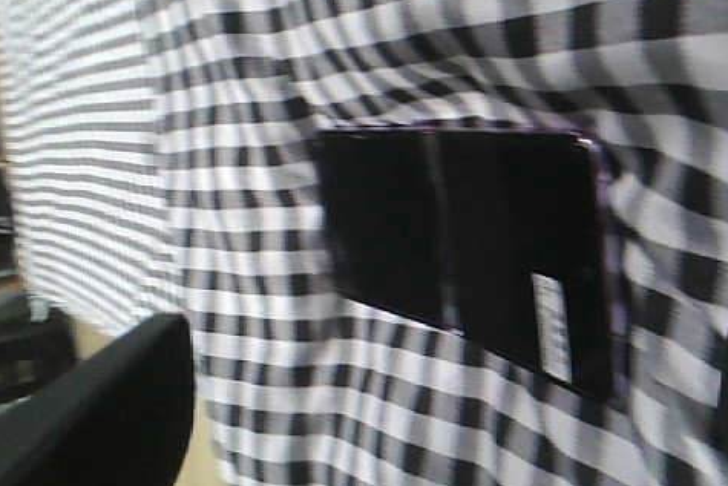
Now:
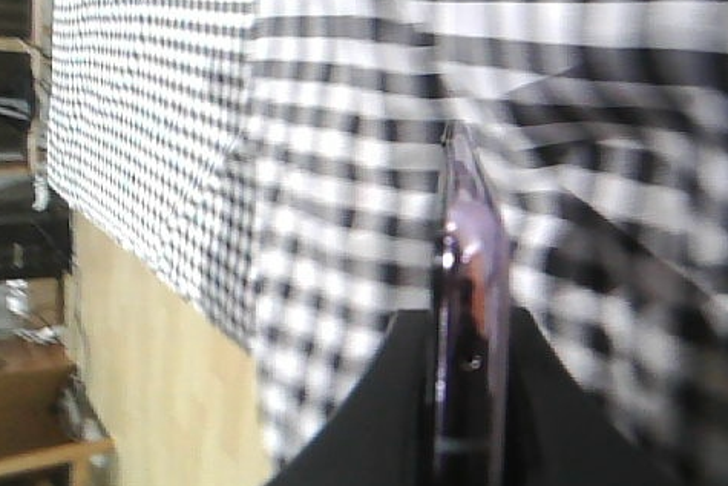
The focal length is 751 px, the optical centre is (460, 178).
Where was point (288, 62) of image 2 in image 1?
[183, 112]
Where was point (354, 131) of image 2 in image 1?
[245, 162]
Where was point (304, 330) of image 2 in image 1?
[232, 358]
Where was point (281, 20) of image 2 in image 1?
[170, 75]
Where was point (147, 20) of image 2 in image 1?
[83, 109]
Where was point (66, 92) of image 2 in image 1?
[30, 194]
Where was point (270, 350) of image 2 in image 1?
[209, 382]
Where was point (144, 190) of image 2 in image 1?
[112, 271]
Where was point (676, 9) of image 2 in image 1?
out of view
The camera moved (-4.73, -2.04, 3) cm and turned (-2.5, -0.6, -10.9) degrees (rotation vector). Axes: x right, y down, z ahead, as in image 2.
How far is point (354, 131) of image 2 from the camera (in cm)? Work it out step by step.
Same point in image 1: (245, 162)
Lens distortion: small
With the camera's turn undone = (245, 162) rotated by (2.5, 0.6, 10.9) degrees = (263, 90)
Parallax in x = 263 - 354 = -91 px
Pixels from centre = 263 - 460 = -197 px
Depth = (focal length × move right - pixels from centre × move ahead) / parallax = (751 × (-4.73) - (-197) × 3) / (-91) = (-3552.23 - (-591)) / (-91) = -2961.23 / (-91) = 32.5 cm
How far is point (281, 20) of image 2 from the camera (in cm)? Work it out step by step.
Same point in image 1: (170, 75)
Lens distortion: small
With the camera's turn undone = (170, 75) rotated by (2.5, 0.6, 10.9) degrees = (204, -11)
Parallax in x = 204 - 281 = -77 px
Pixels from centre = 204 - 460 = -256 px
Depth = (focal length × move right - pixels from centre × move ahead) / parallax = (751 × (-4.73) - (-256) × 3) / (-77) = (-3552.23 - (-768)) / (-77) = -2784.23 / (-77) = 36.2 cm
